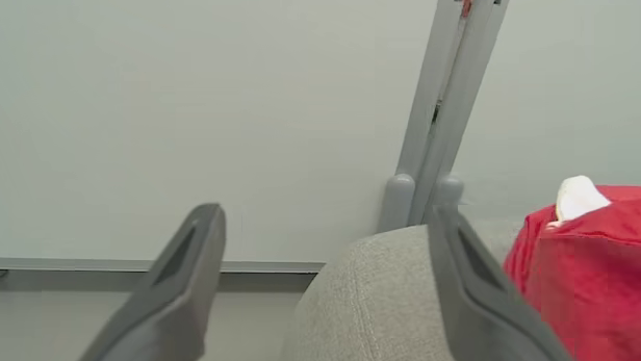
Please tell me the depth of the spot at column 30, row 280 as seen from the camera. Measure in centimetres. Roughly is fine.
Somewhere near 76 cm.
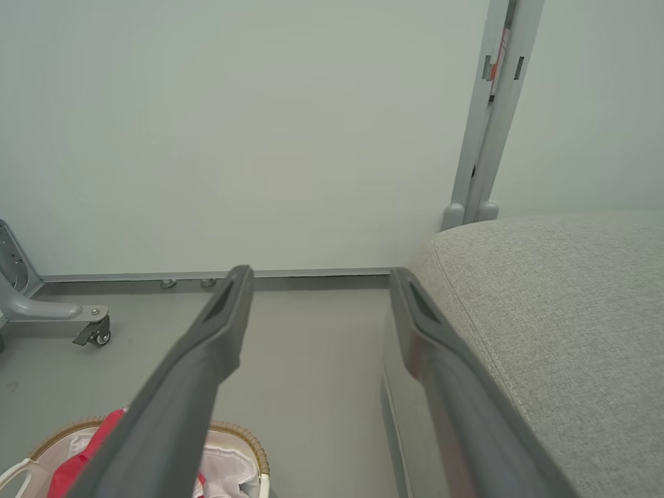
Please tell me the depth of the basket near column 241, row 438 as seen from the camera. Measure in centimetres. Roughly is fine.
Somewhere near 41 cm.
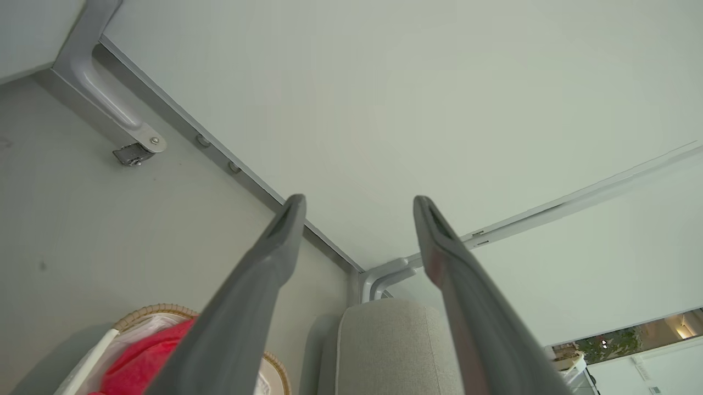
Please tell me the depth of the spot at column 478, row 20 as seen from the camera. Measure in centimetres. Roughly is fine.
Somewhere near 47 cm.
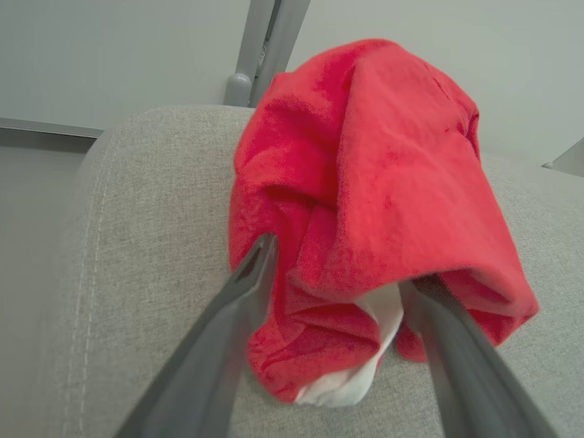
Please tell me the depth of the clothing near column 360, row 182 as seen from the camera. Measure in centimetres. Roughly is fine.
Somewhere near 8 cm.
